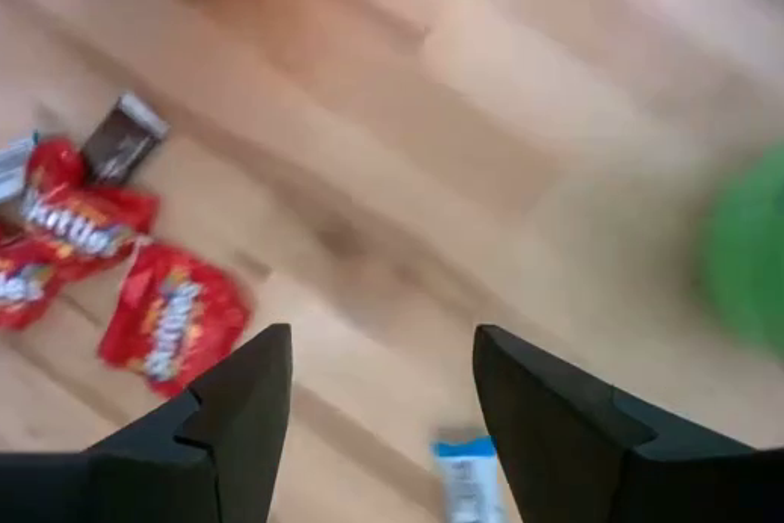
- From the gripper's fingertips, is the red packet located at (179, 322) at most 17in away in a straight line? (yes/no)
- yes
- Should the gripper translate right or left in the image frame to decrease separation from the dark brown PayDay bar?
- left
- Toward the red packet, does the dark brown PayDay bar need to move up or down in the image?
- down
